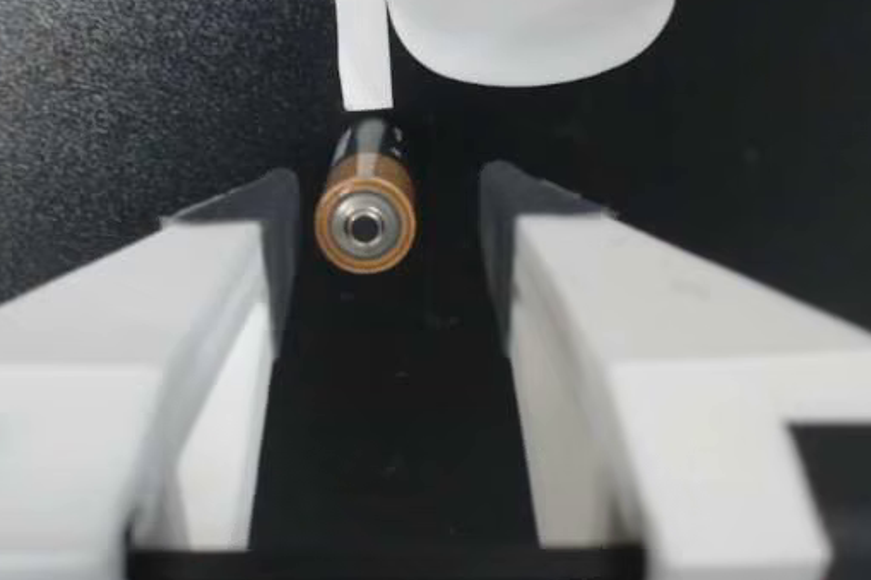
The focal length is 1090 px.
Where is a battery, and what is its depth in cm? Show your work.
Pixel: (365, 219)
Endpoints: (322, 195), (413, 195)
Apparent size = 413 − 322 = 91 px
Real size ≈ 1.3 cm
Depth = focal length × real size ÷ apparent size = 1090 × 1.3 ÷ 91 = 15.6 cm
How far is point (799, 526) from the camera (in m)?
0.06
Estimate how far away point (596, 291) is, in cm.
8.1
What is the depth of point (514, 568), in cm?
6.0
